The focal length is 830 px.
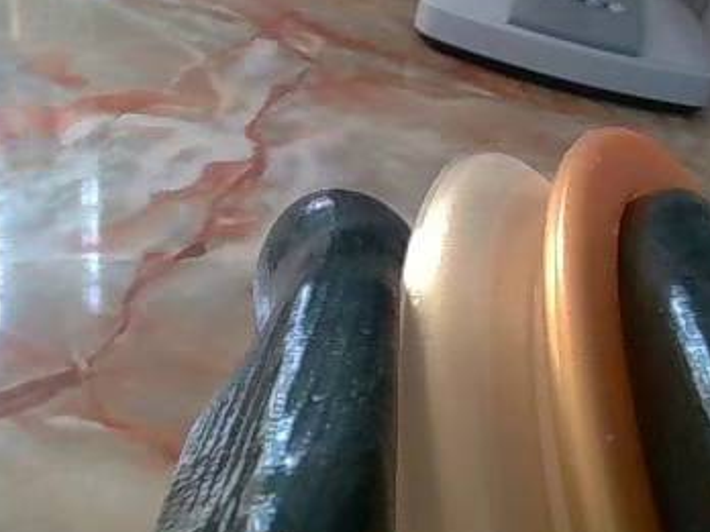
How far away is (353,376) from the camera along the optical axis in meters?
0.07

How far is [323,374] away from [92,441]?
0.22 metres

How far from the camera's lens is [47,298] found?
1.037 feet

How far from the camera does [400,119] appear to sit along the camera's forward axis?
48.9 centimetres

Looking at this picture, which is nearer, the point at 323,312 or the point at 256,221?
the point at 323,312

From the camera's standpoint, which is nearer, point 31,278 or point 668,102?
point 31,278

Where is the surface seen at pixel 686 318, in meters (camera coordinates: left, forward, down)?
(-0.029, 0.068, 0.005)

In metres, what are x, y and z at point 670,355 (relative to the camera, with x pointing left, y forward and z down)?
(-0.027, 0.068, 0.008)

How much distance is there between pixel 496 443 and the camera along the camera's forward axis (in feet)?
0.24

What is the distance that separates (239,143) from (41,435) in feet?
0.67

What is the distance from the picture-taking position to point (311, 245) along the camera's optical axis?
9.1 centimetres

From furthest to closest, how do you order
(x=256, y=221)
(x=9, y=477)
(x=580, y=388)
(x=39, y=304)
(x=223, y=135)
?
(x=223, y=135)
(x=256, y=221)
(x=39, y=304)
(x=9, y=477)
(x=580, y=388)

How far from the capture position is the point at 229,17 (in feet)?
1.85

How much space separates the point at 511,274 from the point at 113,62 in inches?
17.29

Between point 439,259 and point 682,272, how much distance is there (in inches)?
0.98

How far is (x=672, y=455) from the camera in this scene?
64 mm

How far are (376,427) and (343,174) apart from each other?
1.192 ft

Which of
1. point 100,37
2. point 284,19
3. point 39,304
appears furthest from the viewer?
point 284,19

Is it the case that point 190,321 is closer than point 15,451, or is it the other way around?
point 15,451

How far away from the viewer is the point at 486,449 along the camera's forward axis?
0.07m

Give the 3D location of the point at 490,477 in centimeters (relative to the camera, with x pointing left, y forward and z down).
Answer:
(-1.2, 7.1, 1.8)

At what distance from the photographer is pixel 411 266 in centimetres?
8.9
